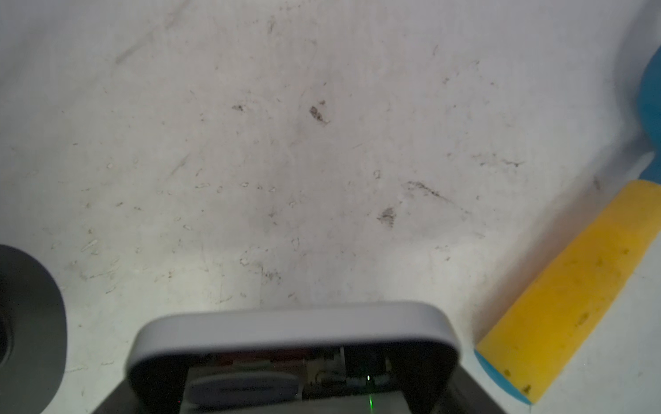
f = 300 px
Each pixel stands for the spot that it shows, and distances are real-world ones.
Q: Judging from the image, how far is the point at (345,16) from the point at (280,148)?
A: 64 mm
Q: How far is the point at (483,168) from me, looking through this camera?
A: 151 mm
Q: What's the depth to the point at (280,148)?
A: 135 mm
